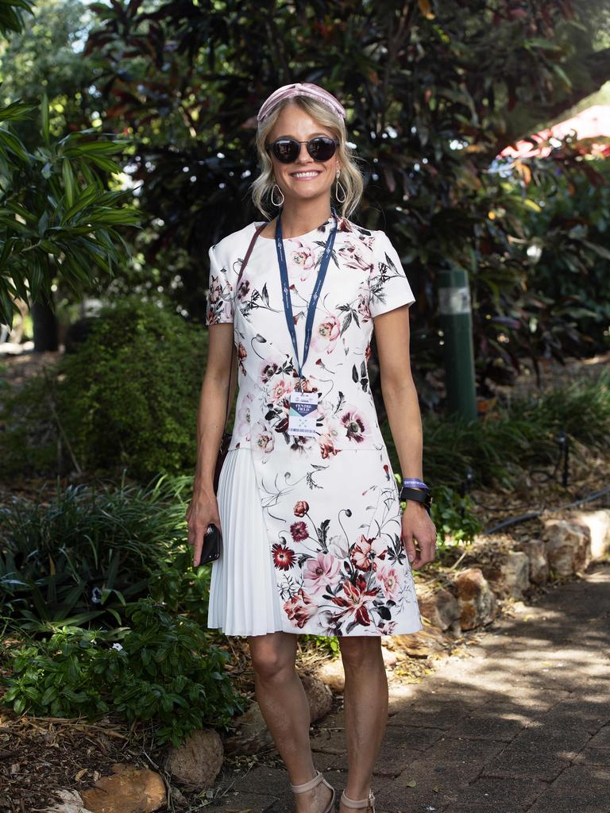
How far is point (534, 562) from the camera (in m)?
5.14
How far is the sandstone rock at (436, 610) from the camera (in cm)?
438.3
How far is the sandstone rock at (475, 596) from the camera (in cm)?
451.2
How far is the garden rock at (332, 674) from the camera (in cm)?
381.1
